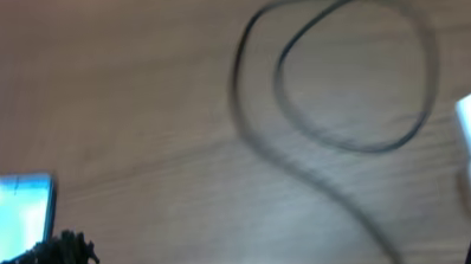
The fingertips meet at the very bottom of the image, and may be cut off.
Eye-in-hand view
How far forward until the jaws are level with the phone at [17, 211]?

22.0 centimeters.

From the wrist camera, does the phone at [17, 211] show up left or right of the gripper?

Should be left.

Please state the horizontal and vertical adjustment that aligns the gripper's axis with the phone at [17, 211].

It's 25.4 centimeters to the left and 16.5 centimeters down.

